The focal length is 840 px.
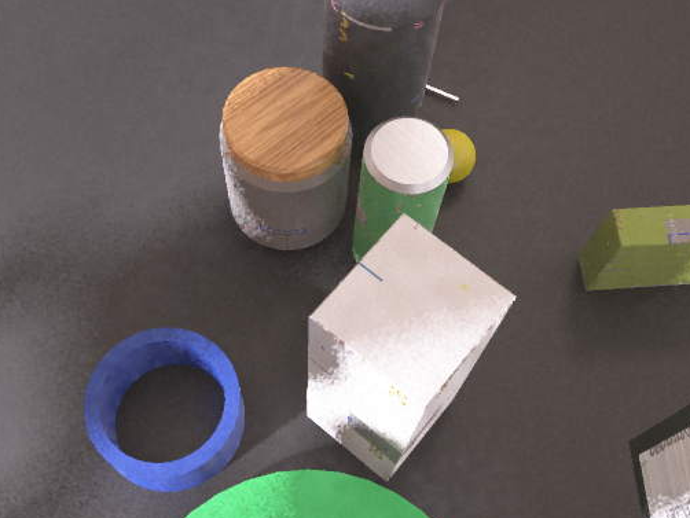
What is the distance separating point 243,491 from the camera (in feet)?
1.698

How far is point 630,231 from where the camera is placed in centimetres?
54.2

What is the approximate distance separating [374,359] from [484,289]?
0.063 m

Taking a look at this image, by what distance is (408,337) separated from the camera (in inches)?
15.16

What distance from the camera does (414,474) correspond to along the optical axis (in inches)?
21.48

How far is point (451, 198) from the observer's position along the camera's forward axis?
632mm

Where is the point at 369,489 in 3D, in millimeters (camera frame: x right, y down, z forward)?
(15, 144, 521)

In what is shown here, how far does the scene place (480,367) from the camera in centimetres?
57.8

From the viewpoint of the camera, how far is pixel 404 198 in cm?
48.8

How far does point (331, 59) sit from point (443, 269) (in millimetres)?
220

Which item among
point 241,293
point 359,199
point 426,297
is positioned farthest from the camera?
point 241,293

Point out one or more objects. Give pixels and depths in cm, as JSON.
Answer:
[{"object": "jar", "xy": [286, 157], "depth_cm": 51.2}, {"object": "box", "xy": [661, 245], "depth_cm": 54.1}, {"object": "can", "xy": [400, 177], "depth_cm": 48.3}]

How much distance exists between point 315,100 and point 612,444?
29.9 cm

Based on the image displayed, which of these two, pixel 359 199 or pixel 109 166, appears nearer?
pixel 359 199

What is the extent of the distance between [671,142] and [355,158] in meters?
0.249

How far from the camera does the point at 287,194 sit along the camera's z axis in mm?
527

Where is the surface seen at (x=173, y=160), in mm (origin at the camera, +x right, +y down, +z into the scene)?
(-129, -74, 635)
